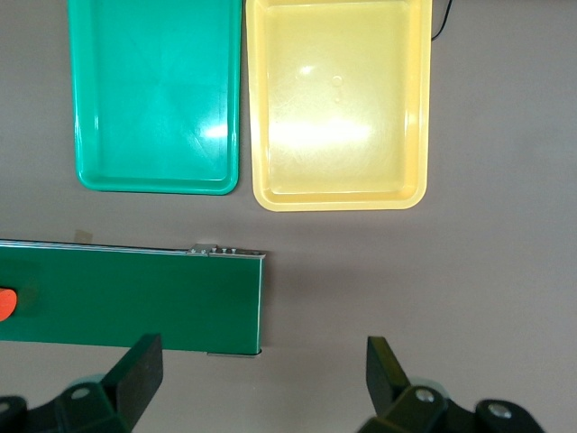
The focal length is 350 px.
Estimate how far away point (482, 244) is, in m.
0.566
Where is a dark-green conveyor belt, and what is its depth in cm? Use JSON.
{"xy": [136, 298], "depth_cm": 51.9}
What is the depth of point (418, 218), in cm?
56.2
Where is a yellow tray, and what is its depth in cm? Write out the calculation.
Location: (339, 104)
Edge pixels: (250, 105), (428, 105)
Span in pixels = 428 - 250 = 178 px
Physical span ≈ 26.5 cm
Distance from the camera = focal length · physical span / span in pixels = 350 · 26.5 / 178 = 52.1 cm
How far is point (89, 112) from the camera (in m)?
0.543
